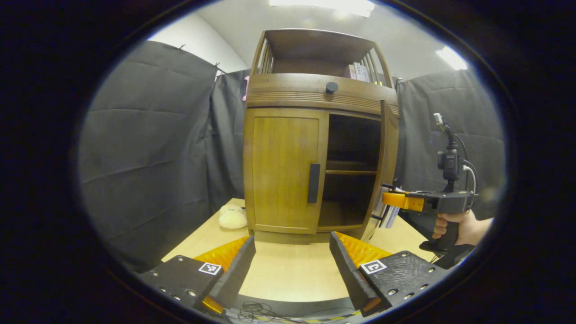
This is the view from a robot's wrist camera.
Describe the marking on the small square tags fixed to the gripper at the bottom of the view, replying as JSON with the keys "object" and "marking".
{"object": "square tags on the gripper", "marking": "black and white fiducial pattern"}
At what distance from the camera does the spot at 241,264 appear? Use millimeters.
89
What distance separates the black vertical handle @ 314,183 from the spot at 362,249? Use millimeters.
302
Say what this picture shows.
A fisheye view shows a gripper facing a wooden cabinet with one side open, while a hand holds another gripper device at the right.
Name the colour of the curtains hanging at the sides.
The curtains are dark grey.
Which lies at a shorter distance from the camera: the black vertical handle @ 314,183 or the spot at 362,249?
spot at 362,249
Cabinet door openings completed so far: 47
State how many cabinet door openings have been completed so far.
So far, 47 cabinet door openings have been completed.
